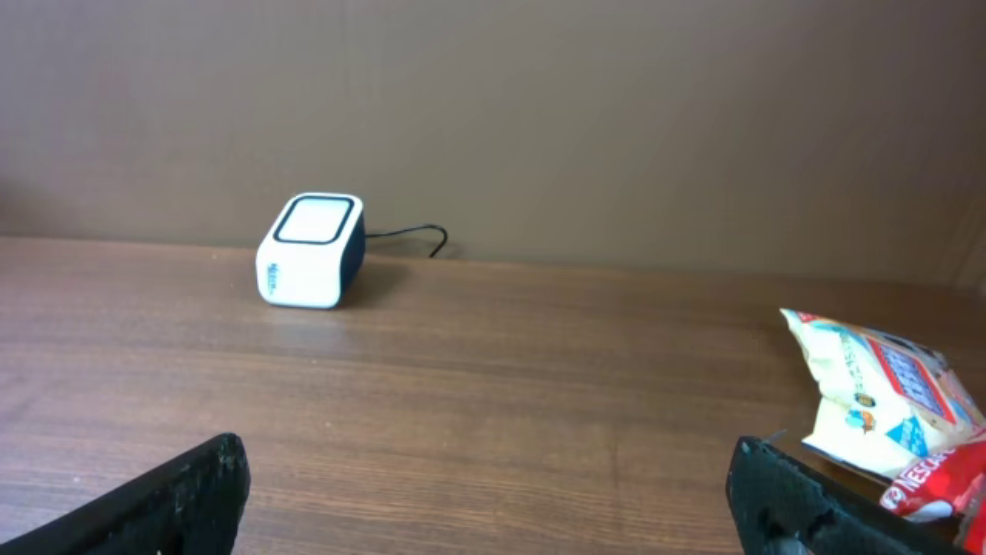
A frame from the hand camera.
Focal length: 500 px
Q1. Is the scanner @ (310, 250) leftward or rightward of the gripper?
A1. Left

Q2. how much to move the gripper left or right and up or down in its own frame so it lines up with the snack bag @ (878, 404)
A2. 10 in right, 6 in down

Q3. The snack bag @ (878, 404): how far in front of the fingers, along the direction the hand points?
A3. 8 in

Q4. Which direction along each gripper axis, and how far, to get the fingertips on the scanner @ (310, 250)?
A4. 7 in left, 4 in down, 15 in forward

